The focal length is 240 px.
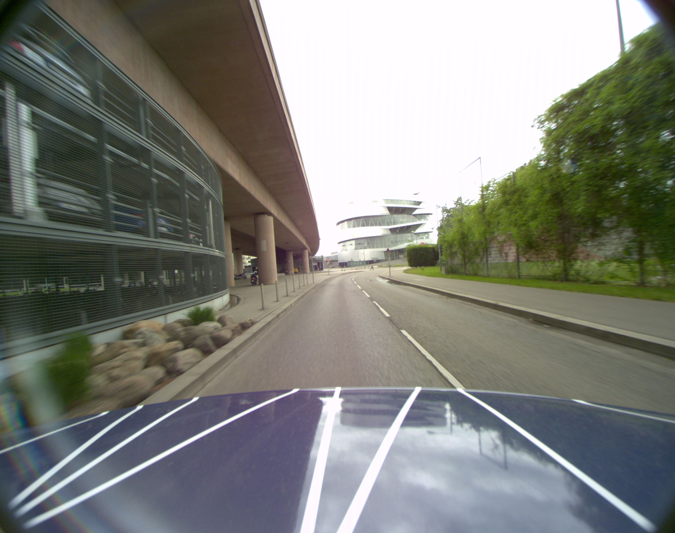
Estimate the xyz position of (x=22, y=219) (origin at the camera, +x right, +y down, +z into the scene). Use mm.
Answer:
(-4872, -766, 3654)

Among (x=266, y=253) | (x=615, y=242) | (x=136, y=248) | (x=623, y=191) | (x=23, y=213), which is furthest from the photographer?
(x=266, y=253)

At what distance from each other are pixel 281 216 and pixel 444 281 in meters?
21.7

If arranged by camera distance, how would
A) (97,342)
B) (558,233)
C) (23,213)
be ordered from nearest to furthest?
1. (23,213)
2. (97,342)
3. (558,233)

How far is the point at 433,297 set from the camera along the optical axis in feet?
38.6

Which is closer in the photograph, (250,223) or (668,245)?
(668,245)

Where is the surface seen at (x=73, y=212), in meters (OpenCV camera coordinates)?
(-5.17, -1.11, 4.61)

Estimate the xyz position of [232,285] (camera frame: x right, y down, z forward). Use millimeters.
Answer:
(-11501, 1785, 25640)

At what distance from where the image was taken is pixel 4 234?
342 centimetres

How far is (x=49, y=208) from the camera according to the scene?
13.9 ft

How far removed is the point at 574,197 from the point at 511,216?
132 inches

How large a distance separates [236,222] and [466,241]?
81.1 feet

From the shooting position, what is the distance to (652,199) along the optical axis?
7382 mm

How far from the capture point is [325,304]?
35.2 feet

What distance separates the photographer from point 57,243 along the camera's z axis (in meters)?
4.07

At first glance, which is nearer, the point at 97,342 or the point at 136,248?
the point at 97,342

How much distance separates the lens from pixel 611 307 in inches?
253

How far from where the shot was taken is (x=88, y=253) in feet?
16.7

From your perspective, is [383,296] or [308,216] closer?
[383,296]

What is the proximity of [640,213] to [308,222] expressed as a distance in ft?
138

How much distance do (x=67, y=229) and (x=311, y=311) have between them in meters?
6.67

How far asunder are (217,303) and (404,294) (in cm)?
928

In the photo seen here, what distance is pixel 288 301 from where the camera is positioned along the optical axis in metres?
11.1
